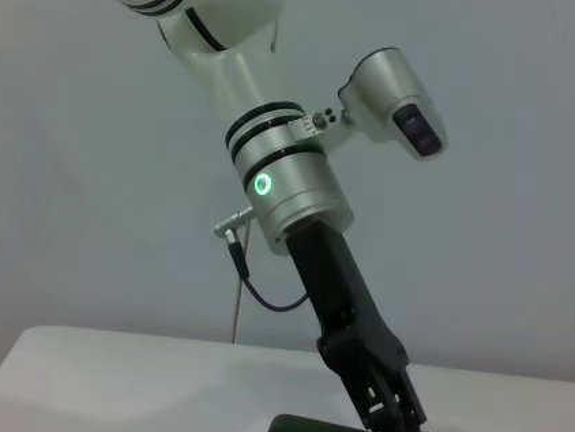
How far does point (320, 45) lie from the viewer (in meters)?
0.675

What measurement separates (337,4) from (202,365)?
310 millimetres

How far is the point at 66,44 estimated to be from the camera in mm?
647

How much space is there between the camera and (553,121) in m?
0.719

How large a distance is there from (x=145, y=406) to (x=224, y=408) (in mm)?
56

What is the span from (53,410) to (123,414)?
45 mm

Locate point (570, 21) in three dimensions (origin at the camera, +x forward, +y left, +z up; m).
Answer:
(0.703, -0.239, 0.165)

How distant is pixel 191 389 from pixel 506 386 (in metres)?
0.279

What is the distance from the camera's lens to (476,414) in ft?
2.146

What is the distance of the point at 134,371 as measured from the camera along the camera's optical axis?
2.044 ft

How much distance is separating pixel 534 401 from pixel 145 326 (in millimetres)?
329

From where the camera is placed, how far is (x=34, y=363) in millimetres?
608

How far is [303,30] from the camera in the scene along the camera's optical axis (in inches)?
26.37

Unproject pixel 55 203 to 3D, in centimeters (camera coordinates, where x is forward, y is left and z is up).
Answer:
(67.2, 19.0, 1.0)

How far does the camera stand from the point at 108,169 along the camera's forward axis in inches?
26.45

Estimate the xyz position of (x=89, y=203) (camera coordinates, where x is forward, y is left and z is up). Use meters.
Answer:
(0.676, 0.163, 0.010)

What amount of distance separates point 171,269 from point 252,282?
0.070 m

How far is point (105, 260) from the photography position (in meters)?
0.687
